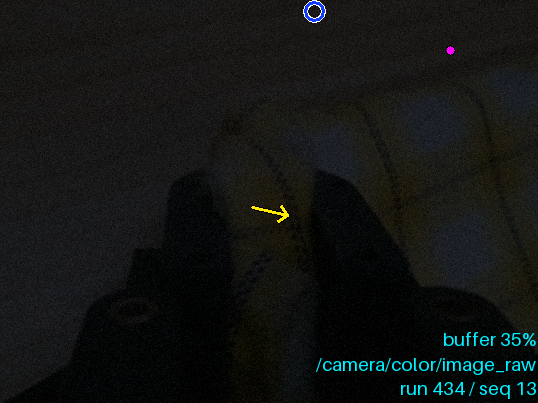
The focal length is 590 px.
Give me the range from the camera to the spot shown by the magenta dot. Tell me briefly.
Maybe 187 mm.
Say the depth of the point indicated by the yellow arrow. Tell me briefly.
93 mm.
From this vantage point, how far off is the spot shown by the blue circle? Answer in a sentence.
That's 171 mm.
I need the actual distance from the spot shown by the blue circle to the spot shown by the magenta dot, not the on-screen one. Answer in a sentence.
I'd say 46 mm.
